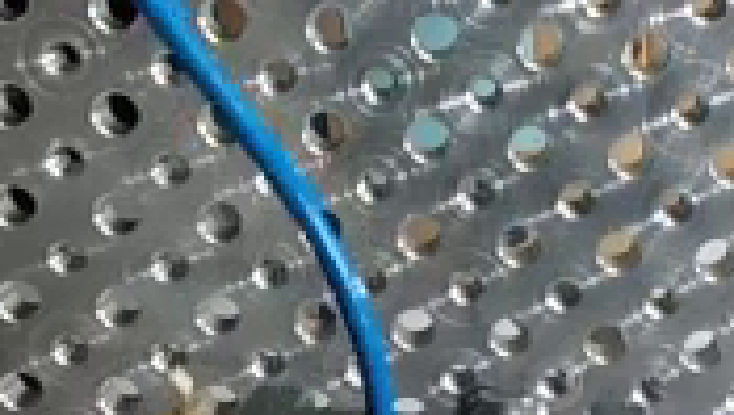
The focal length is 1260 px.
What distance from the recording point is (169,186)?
287 millimetres

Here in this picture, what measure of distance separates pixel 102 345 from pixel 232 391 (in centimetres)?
3.2

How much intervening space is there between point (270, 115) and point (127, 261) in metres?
0.048

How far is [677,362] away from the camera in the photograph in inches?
11.57

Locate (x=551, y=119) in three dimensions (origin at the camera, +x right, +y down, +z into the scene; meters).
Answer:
(0.041, -0.020, 0.279)

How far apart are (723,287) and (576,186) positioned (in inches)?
1.65

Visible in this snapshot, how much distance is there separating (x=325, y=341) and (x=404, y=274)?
0.083 ft

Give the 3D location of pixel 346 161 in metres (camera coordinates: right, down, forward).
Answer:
(-0.005, -0.010, 0.284)

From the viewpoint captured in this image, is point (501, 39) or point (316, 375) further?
point (316, 375)

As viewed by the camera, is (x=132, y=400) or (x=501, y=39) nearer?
(x=501, y=39)

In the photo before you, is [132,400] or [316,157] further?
[132,400]

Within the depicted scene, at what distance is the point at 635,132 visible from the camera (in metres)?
0.279

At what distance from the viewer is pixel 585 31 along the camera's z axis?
0.895 ft

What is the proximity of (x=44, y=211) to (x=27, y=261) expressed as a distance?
0.042 feet

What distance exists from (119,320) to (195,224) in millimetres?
31

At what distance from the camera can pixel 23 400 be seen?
0.305m

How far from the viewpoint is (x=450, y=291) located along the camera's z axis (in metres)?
0.293

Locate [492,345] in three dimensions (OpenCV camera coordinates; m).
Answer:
(0.030, 0.033, 0.296)

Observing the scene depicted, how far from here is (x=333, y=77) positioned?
27.9 centimetres

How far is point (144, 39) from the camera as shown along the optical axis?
27.7 cm

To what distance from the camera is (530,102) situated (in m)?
0.278
